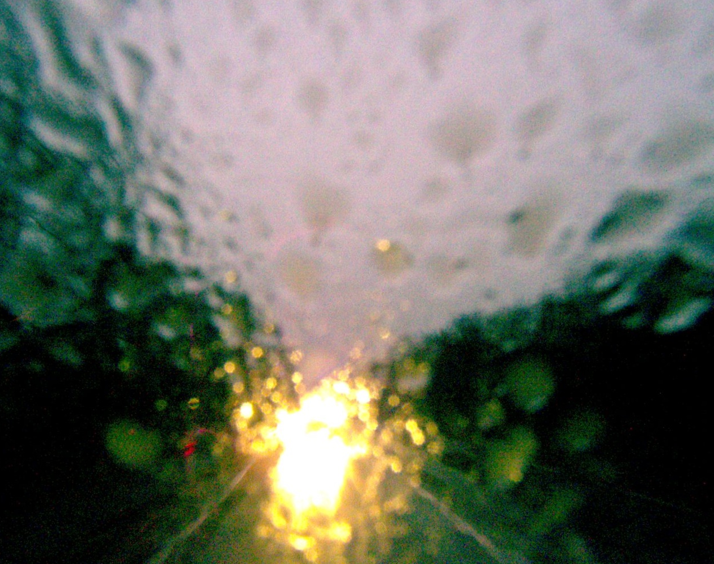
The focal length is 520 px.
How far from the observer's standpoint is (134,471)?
12885 millimetres

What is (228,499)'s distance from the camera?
826 cm

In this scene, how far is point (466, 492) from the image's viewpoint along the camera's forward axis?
8.60 m

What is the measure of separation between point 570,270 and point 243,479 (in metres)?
24.1

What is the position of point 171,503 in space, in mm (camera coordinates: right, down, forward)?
(-3262, 3780, 8253)

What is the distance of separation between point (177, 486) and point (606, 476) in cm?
866

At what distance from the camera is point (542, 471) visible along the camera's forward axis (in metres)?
11.4

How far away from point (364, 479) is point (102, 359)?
64.0 ft

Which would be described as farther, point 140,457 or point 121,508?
point 140,457

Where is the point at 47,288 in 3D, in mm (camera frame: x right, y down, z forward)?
(-10709, 122, 17442)

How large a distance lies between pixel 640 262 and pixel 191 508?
81.4 feet

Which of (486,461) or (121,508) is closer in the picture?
(121,508)

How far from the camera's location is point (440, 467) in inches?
472

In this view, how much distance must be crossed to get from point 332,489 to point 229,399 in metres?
56.9

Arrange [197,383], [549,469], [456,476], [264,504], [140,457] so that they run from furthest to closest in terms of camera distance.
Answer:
[197,383] > [140,457] > [549,469] > [456,476] > [264,504]

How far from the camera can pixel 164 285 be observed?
3138 centimetres

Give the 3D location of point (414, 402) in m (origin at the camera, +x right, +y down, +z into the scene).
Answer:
(6.98, 14.31, 61.65)

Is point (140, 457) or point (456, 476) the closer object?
point (456, 476)

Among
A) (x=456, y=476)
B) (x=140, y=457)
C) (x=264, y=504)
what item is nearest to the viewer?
(x=264, y=504)

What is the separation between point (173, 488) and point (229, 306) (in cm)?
4562

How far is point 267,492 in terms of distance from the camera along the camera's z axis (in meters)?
8.91

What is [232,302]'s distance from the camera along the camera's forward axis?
182 feet

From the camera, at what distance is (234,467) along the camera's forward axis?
41.5ft
